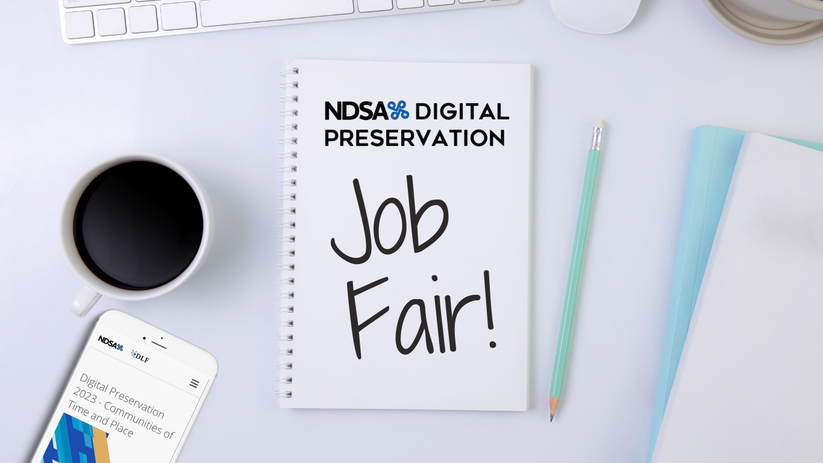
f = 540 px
Operator: what is distance of the notebook spiral binding to the camera
Roughly is fine.
Robot: I'd estimate 336 millimeters.
Operator: Give me the depth of the spot at pixel [216, 304]. Roughly is fine.
Robot: The depth is 341 millimeters.
Operator: Depth reading at the white ceramic mug at pixel [88, 275]? Roughly is fine.
Robot: About 300 millimeters from the camera.
Operator: If you stretched a string from the notebook spiral binding at pixel [287, 231] straight to the green pencil at pixel [576, 270], how long would it be? Roughly is fine.
Robot: Looks like 184 millimeters.
Operator: Range to the green pencil? Roughly is fine.
Robot: 338 millimeters or so.
